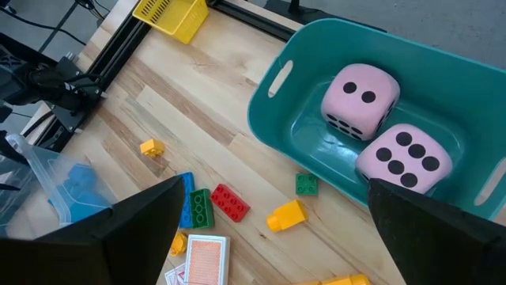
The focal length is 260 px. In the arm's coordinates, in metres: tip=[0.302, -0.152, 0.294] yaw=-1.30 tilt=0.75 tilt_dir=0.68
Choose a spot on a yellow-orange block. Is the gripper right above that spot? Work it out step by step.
Yellow-orange block: at (288, 214)
Where the gripper would land: (331, 215)
Offset right in the image ≈ -0.058 m
Offset up in the image ≈ 0.001 m
Image right, in the arm's axes = (cos(yaw), sin(yaw)) = (cos(-1.30), sin(-1.30)) = (0.267, -0.964)
Image up, in the arm's axes = (-sin(yaw), cos(yaw)) = (0.964, 0.267)
Move = offset right * image right + offset up * image up = -0.058 * (0.267, -0.964) + 0.001 * (0.964, 0.267) = (-0.015, 0.056) m
New position = tip + move = (0.302, -0.152) + (-0.015, 0.056) = (0.287, -0.096) m
Distance to move = sqrt((-0.015)^2 + 0.056^2) = 0.058 m
Lined up (within 0.02 m)? 0.058 >= 0.02, so no
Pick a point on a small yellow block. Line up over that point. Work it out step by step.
Small yellow block: at (179, 248)
Where the gripper would land: (331, 215)
Offset right in the image ≈ -0.254 m
Offset up in the image ≈ -0.052 m
Image right, in the arm's axes = (cos(yaw), sin(yaw)) = (cos(-1.30), sin(-1.30)) = (0.267, -0.964)
Image up, in the arm's axes = (-sin(yaw), cos(yaw)) = (0.964, 0.267)
Move = offset right * image right + offset up * image up = -0.254 * (0.267, -0.964) + (-0.052) * (0.964, 0.267) = (-0.118, 0.231) m
New position = tip + move = (0.302, -0.152) + (-0.118, 0.231) = (0.184, 0.079) m
Distance to move = sqrt((-0.118)^2 + 0.231^2) = 0.259 m
Already lined up (within 0.02 m)? 0.259 >= 0.02, so no
